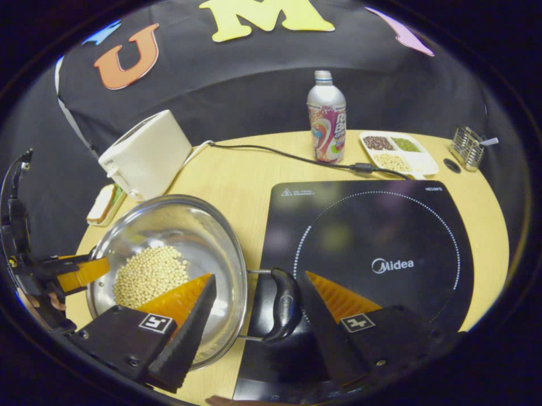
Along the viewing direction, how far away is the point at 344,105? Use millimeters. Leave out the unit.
241
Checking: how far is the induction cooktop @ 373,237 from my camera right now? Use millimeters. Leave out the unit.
171
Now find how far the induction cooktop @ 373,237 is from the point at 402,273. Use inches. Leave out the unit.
2.2
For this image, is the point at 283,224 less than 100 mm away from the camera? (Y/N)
N
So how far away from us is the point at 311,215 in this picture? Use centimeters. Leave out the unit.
20.7
